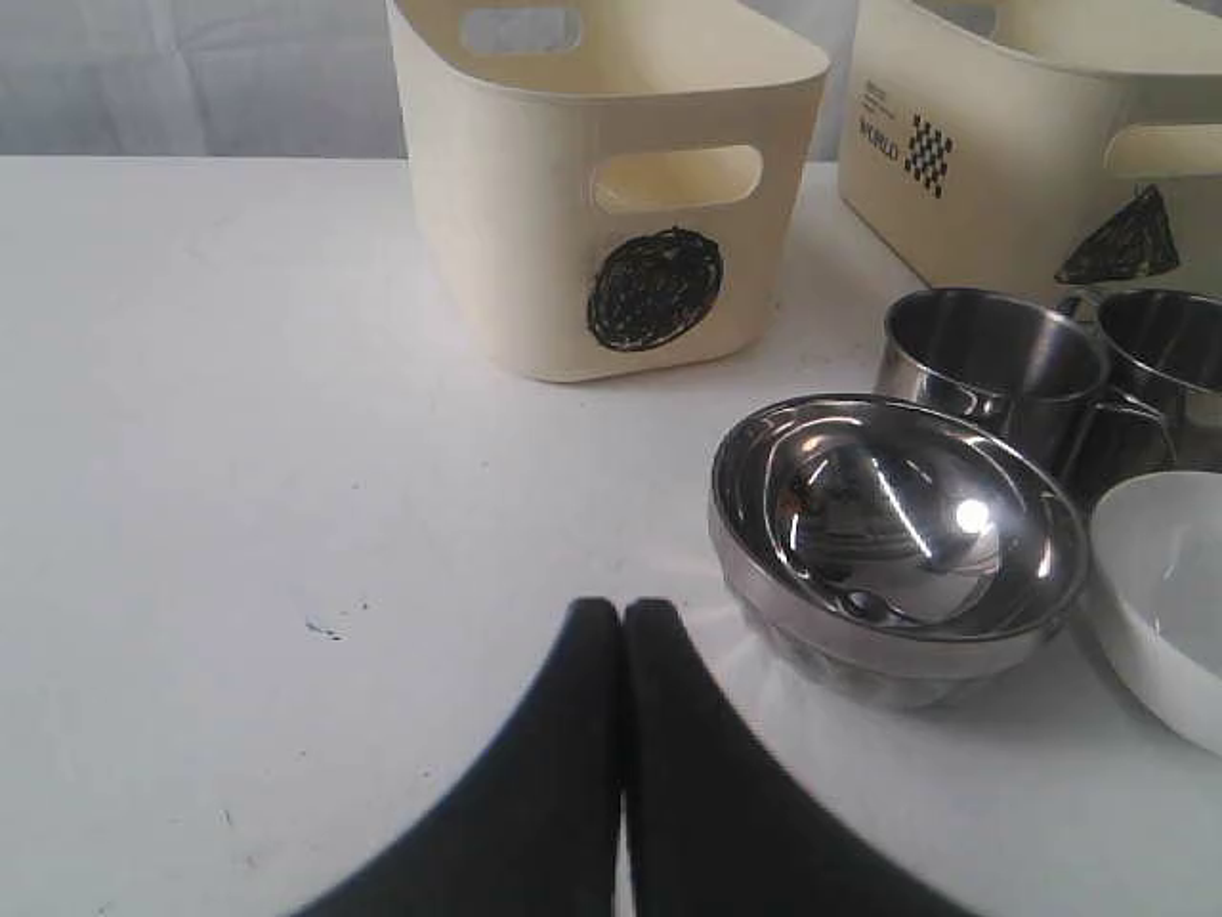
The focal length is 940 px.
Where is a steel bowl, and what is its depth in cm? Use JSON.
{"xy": [898, 545], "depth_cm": 31.1}
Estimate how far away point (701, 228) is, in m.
0.421
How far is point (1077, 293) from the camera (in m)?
0.512
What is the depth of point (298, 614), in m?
0.329
